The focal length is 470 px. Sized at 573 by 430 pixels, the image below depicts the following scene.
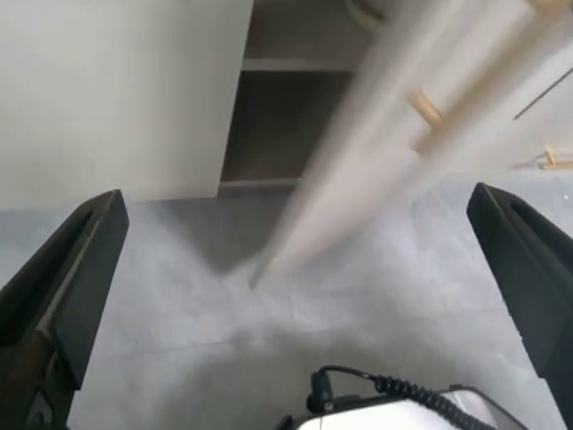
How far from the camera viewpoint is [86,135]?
0.509 meters

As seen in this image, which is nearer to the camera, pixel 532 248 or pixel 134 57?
pixel 532 248

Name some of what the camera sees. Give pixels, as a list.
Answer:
- blurred door [383, 147]

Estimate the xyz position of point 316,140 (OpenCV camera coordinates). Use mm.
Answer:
(50, -130, 813)

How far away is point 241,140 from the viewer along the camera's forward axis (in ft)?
2.544

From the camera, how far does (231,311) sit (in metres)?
0.792

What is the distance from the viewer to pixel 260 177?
29.86 inches

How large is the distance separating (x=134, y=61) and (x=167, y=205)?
0.428 metres

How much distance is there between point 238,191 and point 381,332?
1.202 feet

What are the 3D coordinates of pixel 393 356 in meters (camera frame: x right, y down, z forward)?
(0.188, 0.251, 0.826)

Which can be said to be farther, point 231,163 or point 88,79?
point 231,163

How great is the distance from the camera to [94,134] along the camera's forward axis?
1.673ft

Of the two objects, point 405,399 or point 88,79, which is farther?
point 405,399

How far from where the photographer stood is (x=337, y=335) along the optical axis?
32.24 inches

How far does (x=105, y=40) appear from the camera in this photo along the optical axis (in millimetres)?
385

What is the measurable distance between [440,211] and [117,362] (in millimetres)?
675

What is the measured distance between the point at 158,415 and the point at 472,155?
0.668m

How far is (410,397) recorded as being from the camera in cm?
56.1
